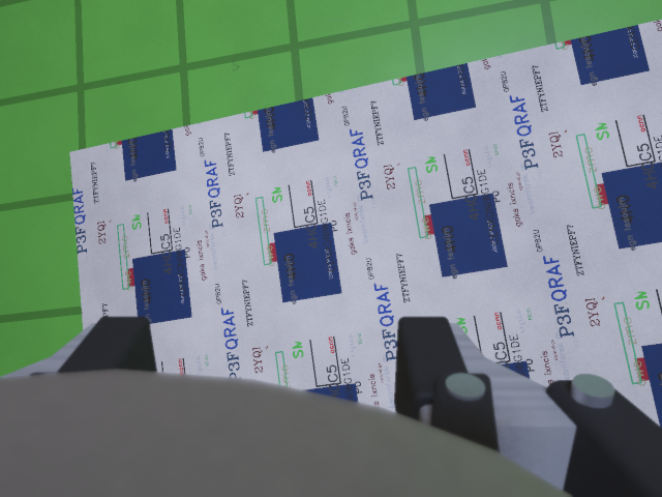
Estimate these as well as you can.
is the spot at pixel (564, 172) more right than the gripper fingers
yes

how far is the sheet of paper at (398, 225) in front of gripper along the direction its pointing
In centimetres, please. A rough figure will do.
15 centimetres

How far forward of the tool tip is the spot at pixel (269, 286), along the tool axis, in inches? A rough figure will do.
6 inches

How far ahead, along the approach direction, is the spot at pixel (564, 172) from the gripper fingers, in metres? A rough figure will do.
0.15 metres

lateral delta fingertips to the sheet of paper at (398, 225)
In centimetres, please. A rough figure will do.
4 centimetres to the right

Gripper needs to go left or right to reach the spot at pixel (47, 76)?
left

